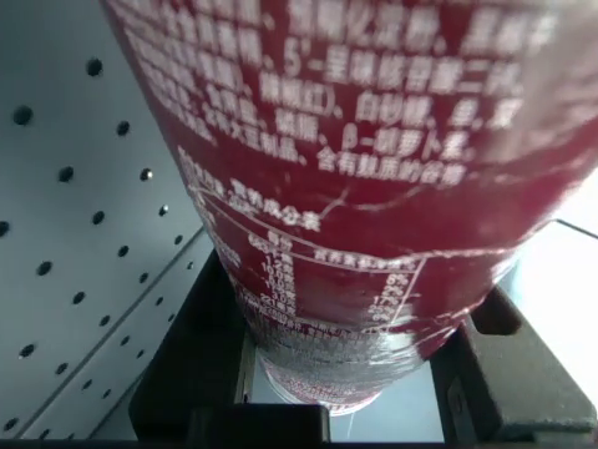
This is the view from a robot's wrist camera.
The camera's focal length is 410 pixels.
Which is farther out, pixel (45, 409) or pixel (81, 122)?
I'd go with pixel (45, 409).
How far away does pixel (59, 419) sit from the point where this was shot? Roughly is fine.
0.18 m.
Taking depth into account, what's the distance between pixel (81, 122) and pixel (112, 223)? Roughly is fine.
Close to 0.05 m.
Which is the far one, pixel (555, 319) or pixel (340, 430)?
Pixel (555, 319) is more distant.
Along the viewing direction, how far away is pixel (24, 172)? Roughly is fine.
0.12 m, roughly.
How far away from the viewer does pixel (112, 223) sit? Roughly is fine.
I'd estimate 0.16 m.
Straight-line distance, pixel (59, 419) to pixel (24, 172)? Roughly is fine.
Approximately 0.12 m.
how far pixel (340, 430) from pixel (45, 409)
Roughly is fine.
Roughly 0.14 m.
